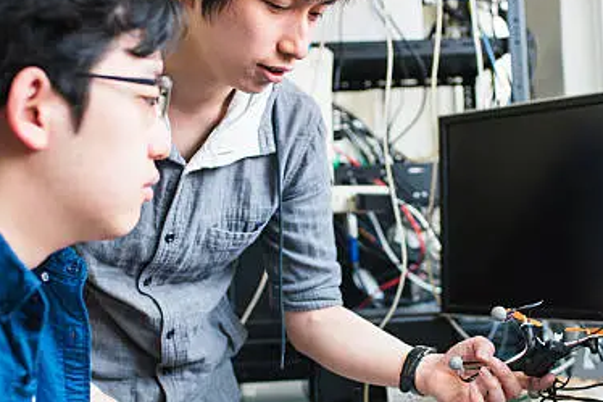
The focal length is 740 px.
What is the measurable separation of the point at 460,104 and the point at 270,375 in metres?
1.14

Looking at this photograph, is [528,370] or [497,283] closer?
[528,370]

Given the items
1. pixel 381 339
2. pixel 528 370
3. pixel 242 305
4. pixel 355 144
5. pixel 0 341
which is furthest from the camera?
pixel 355 144

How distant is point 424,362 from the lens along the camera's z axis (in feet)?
3.80

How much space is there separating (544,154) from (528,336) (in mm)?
432

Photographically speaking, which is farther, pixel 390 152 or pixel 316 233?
pixel 390 152

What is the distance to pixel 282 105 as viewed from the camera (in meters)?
1.30

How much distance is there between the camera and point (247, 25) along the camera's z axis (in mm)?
1061

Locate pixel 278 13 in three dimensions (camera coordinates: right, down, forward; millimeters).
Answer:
(-33, -268, 1077)

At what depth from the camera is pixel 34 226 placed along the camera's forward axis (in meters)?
0.79

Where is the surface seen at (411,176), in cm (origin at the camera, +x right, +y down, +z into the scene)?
(25, -5, 167)

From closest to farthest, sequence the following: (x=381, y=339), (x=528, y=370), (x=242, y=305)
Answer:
(x=528, y=370), (x=381, y=339), (x=242, y=305)

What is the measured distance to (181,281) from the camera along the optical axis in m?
1.21

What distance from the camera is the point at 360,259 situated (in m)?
1.72

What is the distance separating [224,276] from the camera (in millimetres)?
1298

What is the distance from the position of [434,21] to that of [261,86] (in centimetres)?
87

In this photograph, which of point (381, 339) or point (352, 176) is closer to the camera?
point (381, 339)

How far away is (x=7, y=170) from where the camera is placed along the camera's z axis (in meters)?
0.76

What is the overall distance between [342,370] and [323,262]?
0.62ft

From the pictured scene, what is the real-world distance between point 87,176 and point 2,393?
0.77 ft

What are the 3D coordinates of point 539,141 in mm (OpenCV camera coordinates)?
(425, -107, 1312)

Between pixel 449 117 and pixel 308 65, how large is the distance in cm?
38

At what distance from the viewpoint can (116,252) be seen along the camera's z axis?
3.78 feet
